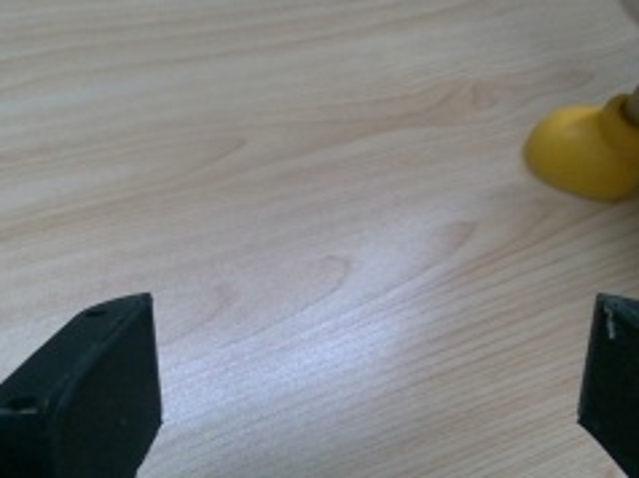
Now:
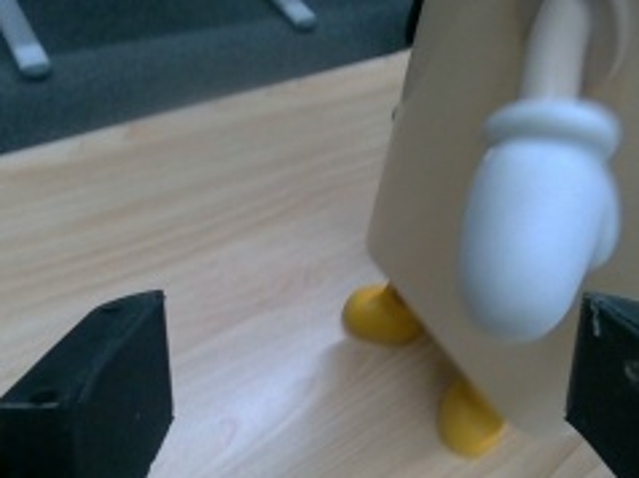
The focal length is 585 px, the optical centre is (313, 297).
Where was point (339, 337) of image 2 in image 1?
[518, 177]
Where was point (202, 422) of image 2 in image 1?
[299, 256]
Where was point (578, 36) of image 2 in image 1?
out of view
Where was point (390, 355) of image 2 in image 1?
[593, 214]
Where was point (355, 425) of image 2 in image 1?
[530, 301]
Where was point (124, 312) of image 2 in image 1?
on the gripper
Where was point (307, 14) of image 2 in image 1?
out of view
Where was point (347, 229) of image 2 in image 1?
[540, 43]
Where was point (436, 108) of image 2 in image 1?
out of view
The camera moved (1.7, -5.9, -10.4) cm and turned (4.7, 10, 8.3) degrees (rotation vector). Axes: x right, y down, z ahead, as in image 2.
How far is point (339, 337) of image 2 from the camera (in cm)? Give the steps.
Same point in image 1: (518, 177)
Lens distortion: small
With the camera's turn undone = (518, 177) rotated by (-4.7, -10, -8.3) degrees = (392, 211)
Shift in y = 211 − 337 = -126 px
Pixels from centre = 211 − 297 = -86 px
Depth = (focal length × move down − pixels from centre × move ahead) ÷ shift = (585 × (-5.9) − (-86) × (-10.4)) ÷ (-126) = (-3451.5 − 894.4) ÷ (-126) = -4345.9 ÷ (-126) = 34.5 cm
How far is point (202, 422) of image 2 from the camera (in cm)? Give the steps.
Same point in image 1: (299, 256)
Lens distortion: small
With the camera's turn undone = (299, 256) rotated by (-4.7, -10, -8.3) degrees = (193, 314)
Shift in y = 314 − 422 = -108 px
Pixels from centre = 314 − 297 = 17 px
Depth = (focal length × move down − pixels from centre × move ahead) ÷ shift = (585 × (-5.9) − 17 × (-10.4)) ÷ (-108) = (-3451.5 − (-176.8)) ÷ (-108) = -3274.7 ÷ (-108) = 30.3 cm
